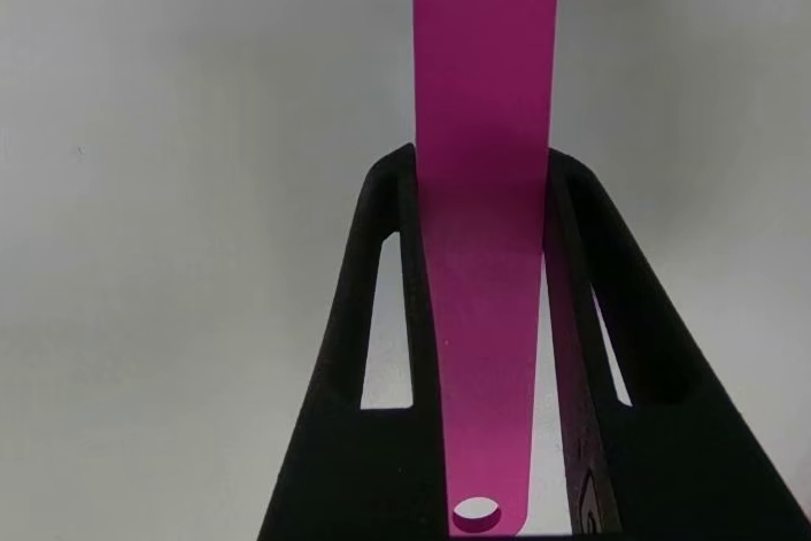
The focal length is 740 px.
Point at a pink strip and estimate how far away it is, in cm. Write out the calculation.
Position in the image: (486, 140)
Edge pixels: (416, 165), (548, 165)
Size in the image = 548 − 416 = 132 px
Actual size ≈ 2.0 cm
Depth = focal length × actual size ÷ size in the image = 740 × 2.0 ÷ 132 = 11.2 cm
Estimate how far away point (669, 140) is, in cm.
15.1
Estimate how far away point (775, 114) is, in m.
0.15
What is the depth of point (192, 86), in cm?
14.2
